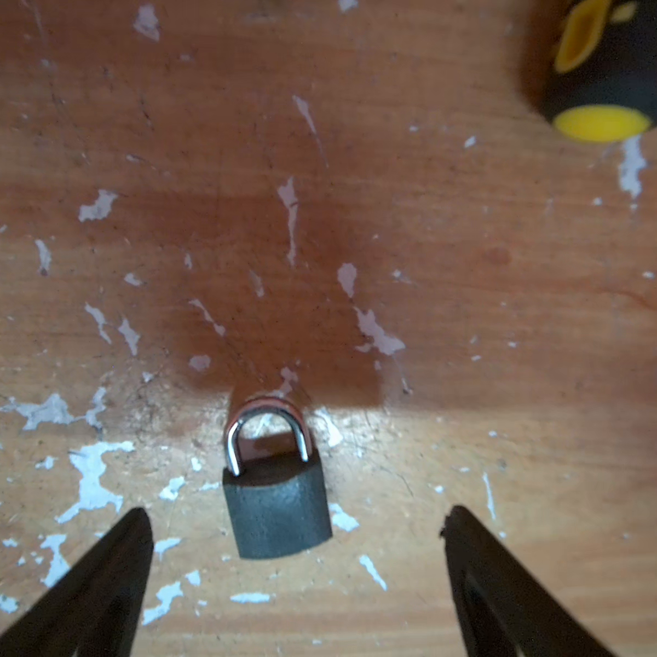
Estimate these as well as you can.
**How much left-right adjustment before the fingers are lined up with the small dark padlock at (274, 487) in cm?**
0.6 to the left

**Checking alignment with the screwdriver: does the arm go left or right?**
right

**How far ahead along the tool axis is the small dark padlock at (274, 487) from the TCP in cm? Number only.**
1.8

